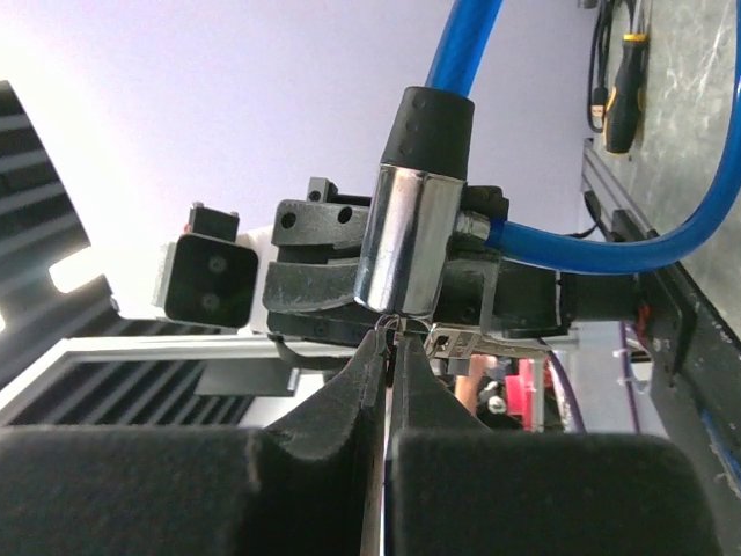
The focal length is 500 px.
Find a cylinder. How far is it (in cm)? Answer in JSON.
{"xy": [418, 196], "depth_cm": 13.2}
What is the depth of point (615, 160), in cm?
54.2
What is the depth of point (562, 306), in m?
0.426
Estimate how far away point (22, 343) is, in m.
2.303
